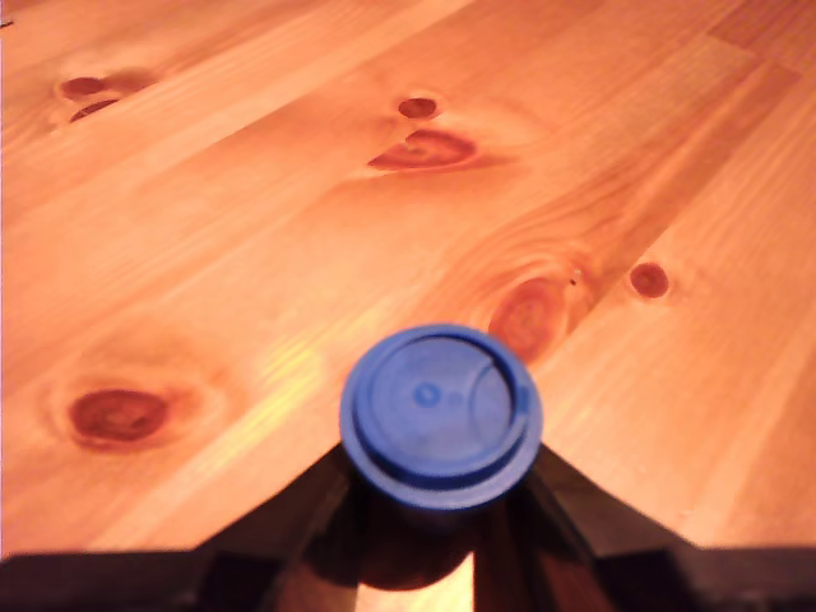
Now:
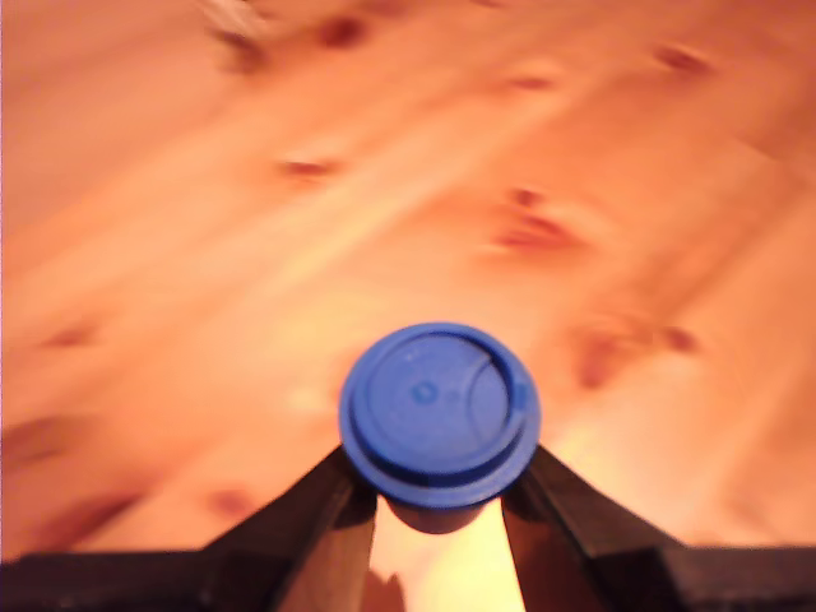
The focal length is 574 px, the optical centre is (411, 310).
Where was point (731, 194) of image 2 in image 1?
[693, 91]
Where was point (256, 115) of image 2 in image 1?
[35, 26]
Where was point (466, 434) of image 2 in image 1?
moved
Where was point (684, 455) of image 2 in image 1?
[681, 456]
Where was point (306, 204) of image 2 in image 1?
[89, 130]
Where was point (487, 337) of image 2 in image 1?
moved
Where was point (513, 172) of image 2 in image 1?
[399, 78]
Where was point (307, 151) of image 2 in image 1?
[102, 63]
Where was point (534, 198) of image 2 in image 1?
[429, 107]
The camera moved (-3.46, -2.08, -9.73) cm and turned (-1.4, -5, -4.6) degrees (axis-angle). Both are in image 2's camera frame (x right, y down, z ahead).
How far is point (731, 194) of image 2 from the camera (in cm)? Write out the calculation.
Match in image 1: (693, 91)
Lens distortion: small
With the camera's turn undone = (693, 91) rotated by (1.4, 5, 4.6) degrees = (780, 90)
Shift in y = 90 - 194 = -104 px
Pixels from centre = 90 - 310 = -220 px
Depth = (focal length * move down - pixels from centre * move ahead) / shift = (574 * (-2.08) - (-220) * (-9.73)) / (-104) = (-1193.92 - 2140.6) / (-104) = -3334.52 / (-104) = 32.1 cm
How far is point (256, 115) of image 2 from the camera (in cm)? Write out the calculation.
Match in image 1: (35, 26)
Lens distortion: small
With the camera's turn undone = (35, 26) rotated by (1.4, 5, 4.6) degrees = (122, -3)
Shift in x = 122 - 256 = -134 px
Pixels from centre = 122 - 411 = -289 px
Depth = (focal length * move right - pixels from centre * move ahead) / shift = (574 * (-3.46) - (-289) * (-9.73)) / (-134) = (-1986.04 - 2811.97) / (-134) = -4798.01 / (-134) = 35.8 cm
